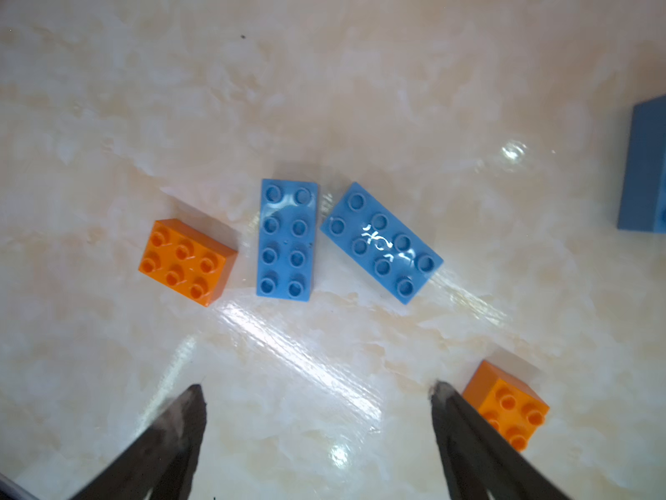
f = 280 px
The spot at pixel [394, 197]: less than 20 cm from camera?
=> yes
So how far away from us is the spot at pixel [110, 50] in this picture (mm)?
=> 165 mm
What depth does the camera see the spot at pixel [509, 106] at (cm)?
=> 16.6 cm
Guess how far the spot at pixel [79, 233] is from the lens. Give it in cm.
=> 17.9 cm
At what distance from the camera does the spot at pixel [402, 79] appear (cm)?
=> 16.5 cm
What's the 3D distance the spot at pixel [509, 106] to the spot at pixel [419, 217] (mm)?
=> 75 mm
